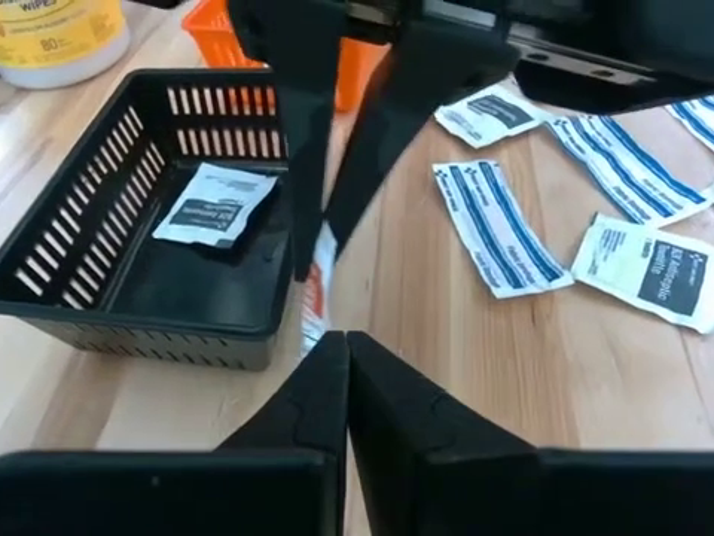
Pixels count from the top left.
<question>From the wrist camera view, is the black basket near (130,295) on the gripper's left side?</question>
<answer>yes</answer>
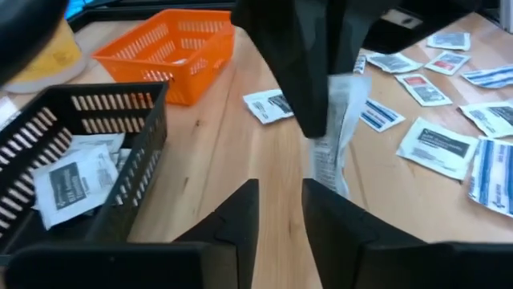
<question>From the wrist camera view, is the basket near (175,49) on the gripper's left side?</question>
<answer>yes</answer>
